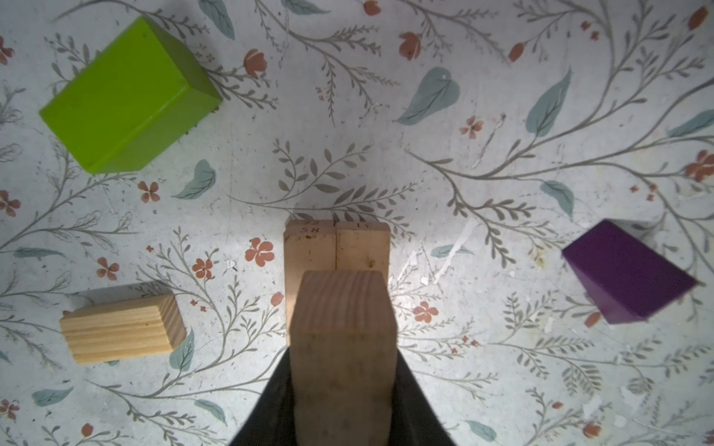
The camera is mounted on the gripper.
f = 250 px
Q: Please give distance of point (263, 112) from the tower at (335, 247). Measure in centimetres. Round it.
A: The distance is about 8cm.
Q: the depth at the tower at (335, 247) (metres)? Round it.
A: The tower at (335, 247) sits about 0.12m away.
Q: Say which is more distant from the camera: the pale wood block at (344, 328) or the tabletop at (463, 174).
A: My answer is the tabletop.
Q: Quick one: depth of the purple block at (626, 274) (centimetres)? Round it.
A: Roughly 13cm.
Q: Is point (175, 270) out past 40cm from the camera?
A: nope
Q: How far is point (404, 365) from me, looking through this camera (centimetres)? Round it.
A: Close to 8cm.
